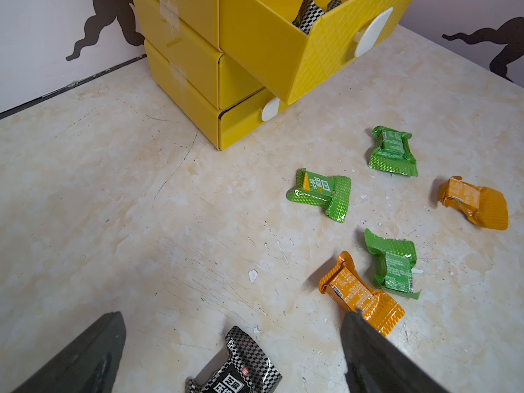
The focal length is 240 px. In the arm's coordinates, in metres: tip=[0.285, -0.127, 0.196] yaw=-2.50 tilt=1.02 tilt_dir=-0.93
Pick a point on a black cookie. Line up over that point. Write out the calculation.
Black cookie: pixel (233, 381)
Where the gripper would land: (226, 338)
Error right in the picture ≈ 0.007 m
Error up in the picture ≈ -0.033 m
Picture right, in the arm's axes = (cos(yaw), sin(yaw)) = (cos(-2.50), sin(-2.50)) = (-0.801, -0.598)
Picture up, in the arm's axes = (-sin(yaw), cos(yaw)) = (0.598, -0.801)
Move = error right × picture right + error up × picture up = 0.007 × (-0.801, -0.598) + (-0.033) × (0.598, -0.801) = (-0.025, 0.022) m
Goal = tip + move = (0.285, -0.127) + (-0.025, 0.022) = (0.260, -0.105) m
Distance to move = √((-0.025)² + 0.022²) = 0.033 m
Already lined up (within 0.02 m)? 0.033 ≥ 0.02, so no
